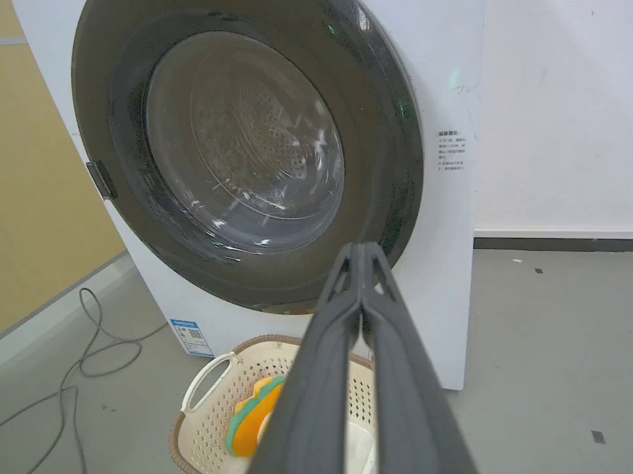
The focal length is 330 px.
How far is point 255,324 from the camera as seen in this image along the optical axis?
25.18 inches

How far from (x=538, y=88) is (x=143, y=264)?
0.926 m

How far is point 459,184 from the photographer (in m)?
0.367

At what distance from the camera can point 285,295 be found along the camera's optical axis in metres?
0.508

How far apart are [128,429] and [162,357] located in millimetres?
186

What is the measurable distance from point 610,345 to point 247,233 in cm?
75.7

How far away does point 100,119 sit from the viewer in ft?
1.560

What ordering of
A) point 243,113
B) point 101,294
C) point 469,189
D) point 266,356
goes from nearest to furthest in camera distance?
point 469,189, point 243,113, point 266,356, point 101,294

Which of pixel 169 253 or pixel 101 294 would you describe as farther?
pixel 101 294

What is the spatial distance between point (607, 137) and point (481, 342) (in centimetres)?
57.2

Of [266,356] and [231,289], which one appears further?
[266,356]

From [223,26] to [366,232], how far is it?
28.3 cm

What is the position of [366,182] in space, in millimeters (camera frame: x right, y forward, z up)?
(58, 375, 64)

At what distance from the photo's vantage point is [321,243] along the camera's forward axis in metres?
0.462

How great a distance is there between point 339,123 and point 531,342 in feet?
2.055

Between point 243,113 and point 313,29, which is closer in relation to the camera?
point 313,29

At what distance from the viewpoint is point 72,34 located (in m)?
0.447

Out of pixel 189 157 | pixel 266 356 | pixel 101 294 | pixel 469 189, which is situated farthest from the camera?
pixel 101 294

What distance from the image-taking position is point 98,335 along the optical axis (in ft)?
3.210

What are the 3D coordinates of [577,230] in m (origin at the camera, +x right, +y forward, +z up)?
(0.719, 0.802, 0.019)

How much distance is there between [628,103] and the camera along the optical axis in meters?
0.624

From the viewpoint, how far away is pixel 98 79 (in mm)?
441

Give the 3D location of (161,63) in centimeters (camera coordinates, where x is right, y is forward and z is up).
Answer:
(-19.9, 43.4, 22.4)
